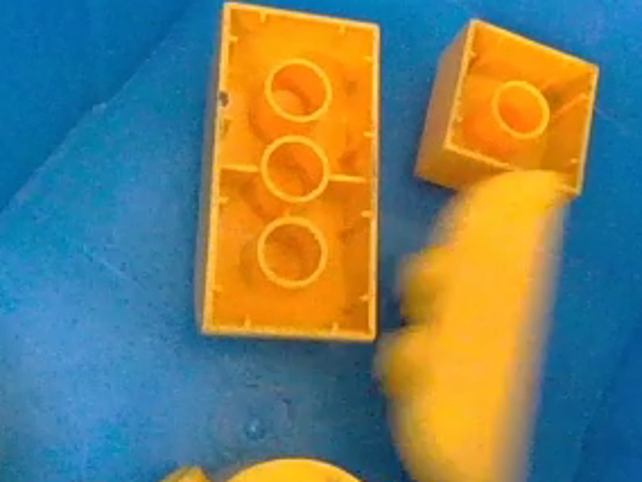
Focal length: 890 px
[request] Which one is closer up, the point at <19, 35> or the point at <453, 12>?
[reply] The nearer one is the point at <19, 35>.
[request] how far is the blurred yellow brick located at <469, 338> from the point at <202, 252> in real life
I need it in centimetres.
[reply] Around 5.2 cm.
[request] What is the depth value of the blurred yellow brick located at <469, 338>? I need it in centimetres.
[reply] About 16.5 cm.
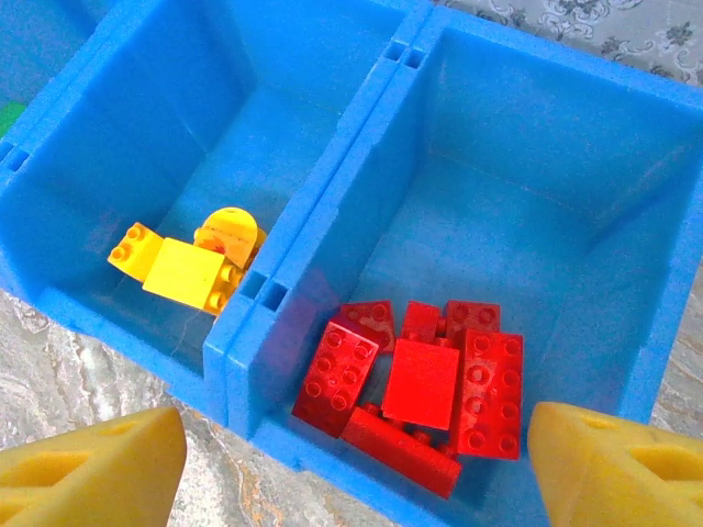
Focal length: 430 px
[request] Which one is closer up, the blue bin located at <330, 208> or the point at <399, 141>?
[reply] The nearer one is the blue bin located at <330, 208>.
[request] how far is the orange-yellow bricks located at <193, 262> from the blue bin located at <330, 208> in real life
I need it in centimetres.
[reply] Around 9.4 cm.
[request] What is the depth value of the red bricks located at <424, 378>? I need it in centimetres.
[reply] About 20.8 cm.
